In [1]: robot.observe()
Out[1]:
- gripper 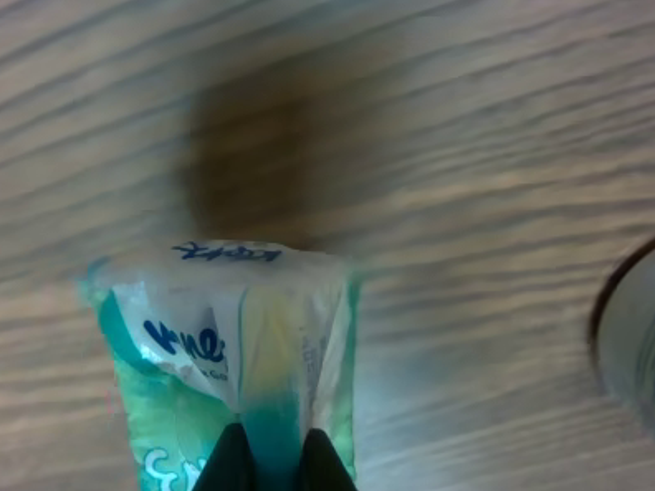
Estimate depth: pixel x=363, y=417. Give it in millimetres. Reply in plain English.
Roughly 177mm from the viewpoint.
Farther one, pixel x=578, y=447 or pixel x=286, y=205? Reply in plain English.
Pixel x=578, y=447 is further.
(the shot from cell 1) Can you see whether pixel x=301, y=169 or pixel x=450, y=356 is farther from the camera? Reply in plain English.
Pixel x=450, y=356.
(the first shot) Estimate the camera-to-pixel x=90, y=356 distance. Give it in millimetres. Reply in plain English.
163mm or so.
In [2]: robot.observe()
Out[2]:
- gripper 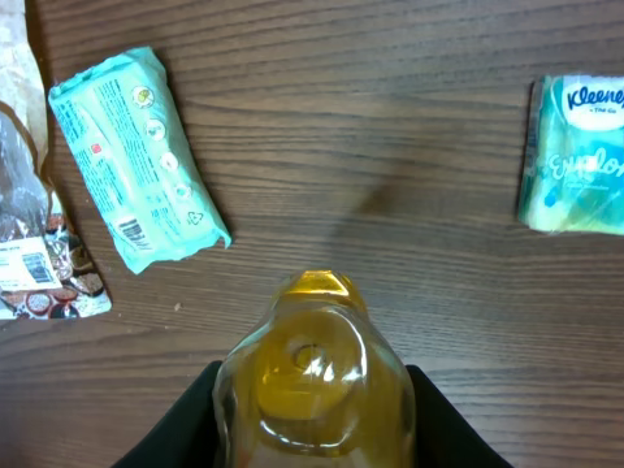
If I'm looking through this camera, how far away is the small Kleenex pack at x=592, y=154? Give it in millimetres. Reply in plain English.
193mm.
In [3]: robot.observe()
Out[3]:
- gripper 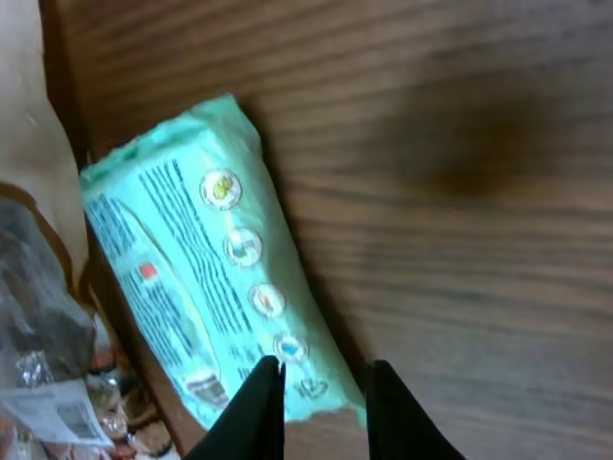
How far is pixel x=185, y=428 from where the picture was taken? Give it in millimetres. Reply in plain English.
Roughly 212mm from the viewpoint.
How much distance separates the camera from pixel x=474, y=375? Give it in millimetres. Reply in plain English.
Around 142mm.
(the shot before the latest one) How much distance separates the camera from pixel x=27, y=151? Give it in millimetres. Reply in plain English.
About 279mm.
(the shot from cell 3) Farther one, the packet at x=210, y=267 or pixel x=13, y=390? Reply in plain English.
That would be pixel x=13, y=390.
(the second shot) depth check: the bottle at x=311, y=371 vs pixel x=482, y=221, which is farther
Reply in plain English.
Farther: pixel x=482, y=221
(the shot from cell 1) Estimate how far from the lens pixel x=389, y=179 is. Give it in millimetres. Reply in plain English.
Maybe 150mm.
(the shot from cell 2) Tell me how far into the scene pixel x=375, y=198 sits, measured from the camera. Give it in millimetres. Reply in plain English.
It's roughly 252mm from the lens.
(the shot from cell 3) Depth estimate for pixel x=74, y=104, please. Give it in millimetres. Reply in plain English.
The camera is 183mm from pixel x=74, y=104.
